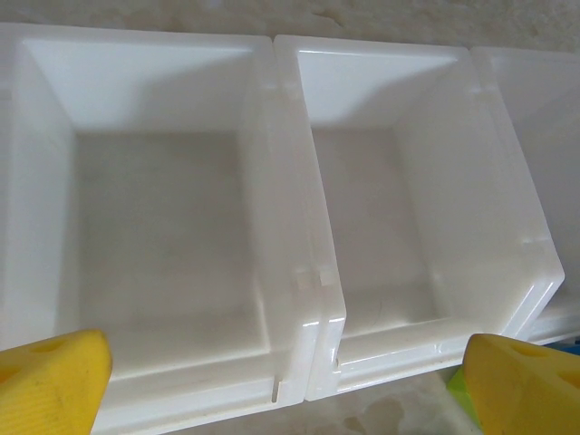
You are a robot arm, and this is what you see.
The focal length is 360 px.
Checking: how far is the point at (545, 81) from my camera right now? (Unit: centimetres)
24.5 centimetres
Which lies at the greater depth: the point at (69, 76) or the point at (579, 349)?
The point at (579, 349)
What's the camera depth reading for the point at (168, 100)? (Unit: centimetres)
19.9 centimetres
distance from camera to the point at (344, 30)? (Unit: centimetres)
30.1 centimetres
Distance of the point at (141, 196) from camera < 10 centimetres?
No
